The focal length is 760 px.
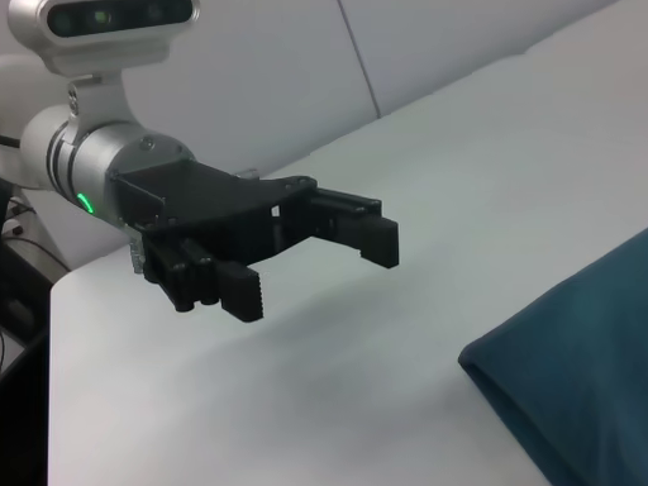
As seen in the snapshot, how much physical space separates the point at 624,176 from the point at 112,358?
412 mm

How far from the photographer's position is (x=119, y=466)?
47.8 cm

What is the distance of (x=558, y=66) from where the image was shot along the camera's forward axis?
80.4 cm

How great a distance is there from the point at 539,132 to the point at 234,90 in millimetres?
351

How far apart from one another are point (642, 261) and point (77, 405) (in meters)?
0.398

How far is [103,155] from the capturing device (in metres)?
0.439

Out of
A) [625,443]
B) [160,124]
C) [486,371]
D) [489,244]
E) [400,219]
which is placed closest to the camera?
[625,443]

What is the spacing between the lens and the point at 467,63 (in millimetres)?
923

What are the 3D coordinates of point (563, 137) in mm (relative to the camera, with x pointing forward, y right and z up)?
(649, 201, 89)

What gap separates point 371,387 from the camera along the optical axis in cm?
44.6

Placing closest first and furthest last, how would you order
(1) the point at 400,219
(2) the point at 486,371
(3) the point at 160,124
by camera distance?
(2) the point at 486,371 → (1) the point at 400,219 → (3) the point at 160,124

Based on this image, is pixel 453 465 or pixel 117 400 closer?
pixel 453 465

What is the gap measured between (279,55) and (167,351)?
407 millimetres

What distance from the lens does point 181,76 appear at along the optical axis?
838 millimetres

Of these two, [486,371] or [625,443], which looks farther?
[486,371]

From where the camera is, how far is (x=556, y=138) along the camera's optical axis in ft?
2.138

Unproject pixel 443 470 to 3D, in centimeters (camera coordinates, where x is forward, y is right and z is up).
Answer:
(37.0, 5.7, -10.9)

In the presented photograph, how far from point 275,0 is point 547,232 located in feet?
1.496

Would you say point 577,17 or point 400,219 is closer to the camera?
point 400,219

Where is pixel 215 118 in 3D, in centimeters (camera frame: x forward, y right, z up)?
(86.4, -12.2, 14.1)

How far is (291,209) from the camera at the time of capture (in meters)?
0.394

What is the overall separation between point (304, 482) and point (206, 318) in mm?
237

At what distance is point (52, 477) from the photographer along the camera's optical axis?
1.616ft
